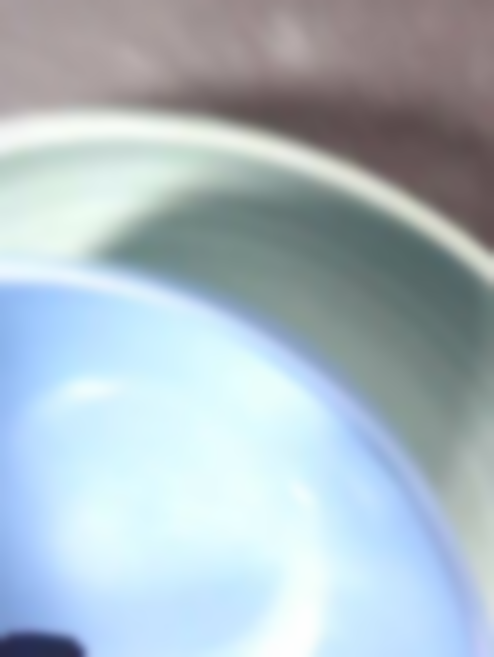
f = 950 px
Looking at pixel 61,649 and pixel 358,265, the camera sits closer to pixel 61,649.
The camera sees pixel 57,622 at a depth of 21 cm.
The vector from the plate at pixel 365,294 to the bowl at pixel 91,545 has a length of 8 cm.
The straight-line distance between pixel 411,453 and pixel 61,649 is 9 cm.
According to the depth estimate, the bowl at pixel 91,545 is 20 cm from the camera.
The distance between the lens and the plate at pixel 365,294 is 18 cm.
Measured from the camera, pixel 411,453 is 19 cm away.
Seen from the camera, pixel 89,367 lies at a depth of 19 cm.
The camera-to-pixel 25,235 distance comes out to 18 cm.
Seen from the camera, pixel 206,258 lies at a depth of 18 cm.
